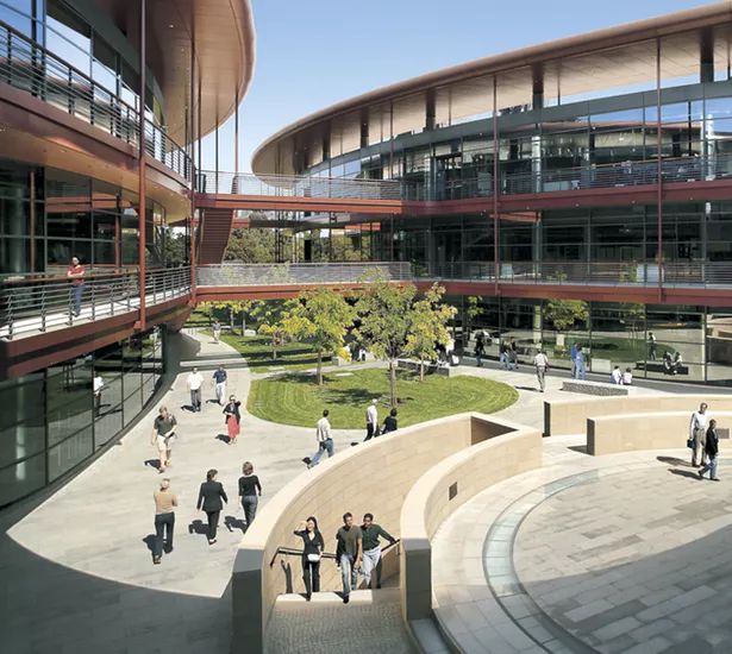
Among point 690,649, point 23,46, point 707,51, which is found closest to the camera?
point 690,649

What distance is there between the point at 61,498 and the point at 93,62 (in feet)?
43.0

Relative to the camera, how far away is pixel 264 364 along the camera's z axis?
38.3 meters

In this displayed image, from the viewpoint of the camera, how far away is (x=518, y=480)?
16.6 m

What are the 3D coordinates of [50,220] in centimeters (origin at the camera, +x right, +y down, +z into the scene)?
(-799, -270, 1775)

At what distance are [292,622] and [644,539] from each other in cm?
667

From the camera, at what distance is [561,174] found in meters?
35.8

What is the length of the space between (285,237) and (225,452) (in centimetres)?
5567

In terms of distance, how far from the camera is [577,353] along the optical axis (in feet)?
109

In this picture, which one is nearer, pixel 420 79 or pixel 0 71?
pixel 0 71

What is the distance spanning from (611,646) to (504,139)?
108ft

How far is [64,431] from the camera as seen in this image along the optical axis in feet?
57.6

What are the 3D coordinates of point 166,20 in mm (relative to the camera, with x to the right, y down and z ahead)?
(-6891, -10562, 24156)

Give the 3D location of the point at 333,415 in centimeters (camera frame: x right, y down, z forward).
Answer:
(-115, 318, 2514)

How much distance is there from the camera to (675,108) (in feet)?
104

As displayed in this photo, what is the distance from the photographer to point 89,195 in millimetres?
20375

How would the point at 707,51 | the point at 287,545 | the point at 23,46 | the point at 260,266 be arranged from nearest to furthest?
the point at 287,545 < the point at 23,46 < the point at 707,51 < the point at 260,266

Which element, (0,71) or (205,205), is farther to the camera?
(205,205)

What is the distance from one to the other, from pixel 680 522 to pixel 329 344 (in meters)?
20.1

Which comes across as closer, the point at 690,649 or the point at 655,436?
the point at 690,649

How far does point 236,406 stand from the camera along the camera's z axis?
21.2 m

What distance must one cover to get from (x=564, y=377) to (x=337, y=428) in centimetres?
1501

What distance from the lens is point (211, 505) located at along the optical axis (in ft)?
43.2
